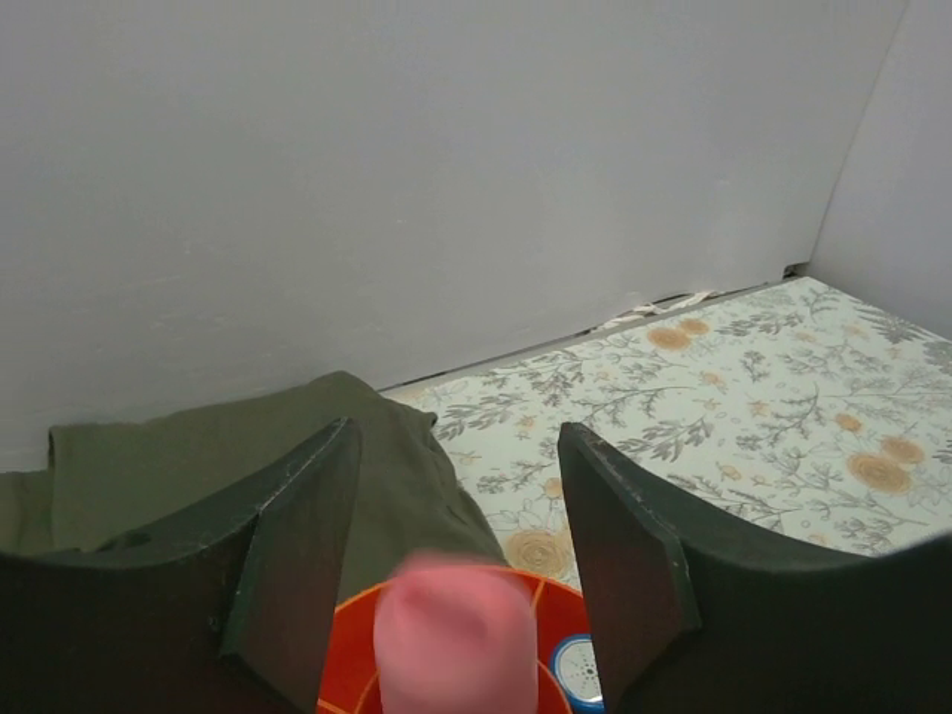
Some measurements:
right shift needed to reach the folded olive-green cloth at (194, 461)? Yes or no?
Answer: No.
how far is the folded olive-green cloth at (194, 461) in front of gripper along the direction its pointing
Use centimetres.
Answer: Approx. 10.0 centimetres.
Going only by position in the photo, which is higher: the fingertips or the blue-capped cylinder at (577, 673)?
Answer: The fingertips.
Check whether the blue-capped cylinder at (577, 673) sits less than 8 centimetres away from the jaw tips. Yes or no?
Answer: No.
